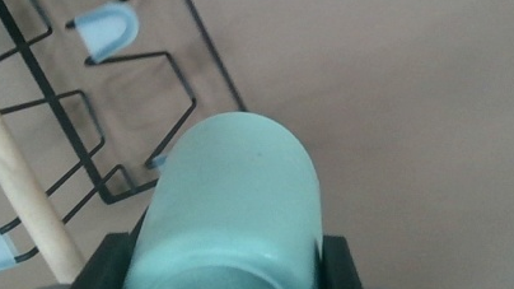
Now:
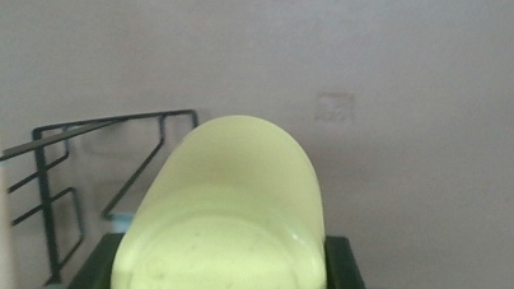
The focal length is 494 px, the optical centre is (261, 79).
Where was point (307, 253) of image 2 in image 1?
moved
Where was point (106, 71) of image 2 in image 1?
out of view
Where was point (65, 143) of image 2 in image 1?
out of view
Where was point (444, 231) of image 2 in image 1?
out of view
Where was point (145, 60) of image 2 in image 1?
out of view
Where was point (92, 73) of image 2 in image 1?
out of view
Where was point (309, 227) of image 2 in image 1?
moved
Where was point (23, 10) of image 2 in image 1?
out of view
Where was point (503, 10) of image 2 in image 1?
out of view
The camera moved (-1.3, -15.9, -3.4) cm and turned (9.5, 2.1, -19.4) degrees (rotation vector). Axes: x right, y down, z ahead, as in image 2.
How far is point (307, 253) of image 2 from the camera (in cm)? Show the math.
Match in image 1: it moved, so can't triangulate
Estimated depth ≈ 12.6 cm
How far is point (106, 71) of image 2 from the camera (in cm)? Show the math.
Match in image 1: out of view, so can't triangulate
Estimated depth ≈ 39.6 cm
